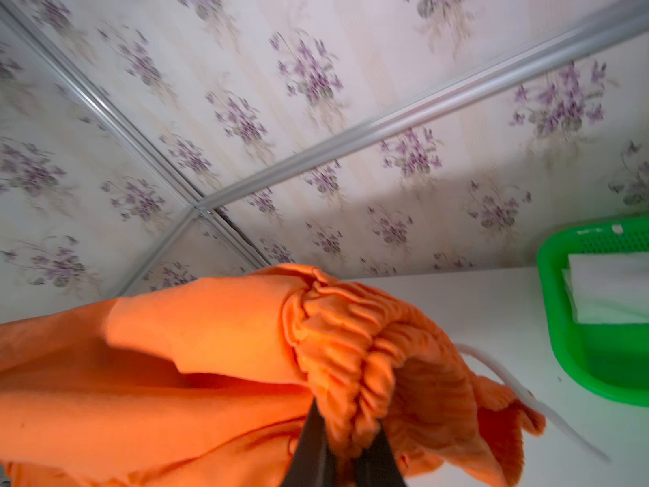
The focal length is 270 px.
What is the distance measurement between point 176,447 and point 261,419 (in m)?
0.048

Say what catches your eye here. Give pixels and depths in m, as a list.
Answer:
- green perforated plastic basket (552, 303): 0.414 m

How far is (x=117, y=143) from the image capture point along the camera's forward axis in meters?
0.759

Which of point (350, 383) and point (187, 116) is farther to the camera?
point (187, 116)

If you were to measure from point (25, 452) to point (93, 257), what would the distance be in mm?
685

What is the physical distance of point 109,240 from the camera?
2.365 feet

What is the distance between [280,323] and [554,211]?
619mm

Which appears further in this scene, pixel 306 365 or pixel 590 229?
pixel 590 229

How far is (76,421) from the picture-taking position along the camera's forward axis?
0.143 metres

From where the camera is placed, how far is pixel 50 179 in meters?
0.647

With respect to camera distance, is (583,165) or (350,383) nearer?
(350,383)

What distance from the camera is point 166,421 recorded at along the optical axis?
0.133 m

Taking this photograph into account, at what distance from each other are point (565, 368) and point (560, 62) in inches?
15.39

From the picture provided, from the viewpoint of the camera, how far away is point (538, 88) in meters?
0.396

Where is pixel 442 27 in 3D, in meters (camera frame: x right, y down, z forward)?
(0.175, -0.297, 0.393)

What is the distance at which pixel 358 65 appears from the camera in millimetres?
470

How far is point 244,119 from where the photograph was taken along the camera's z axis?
63.2 centimetres

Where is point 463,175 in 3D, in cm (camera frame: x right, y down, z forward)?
(27.6, -12.4, 52.6)
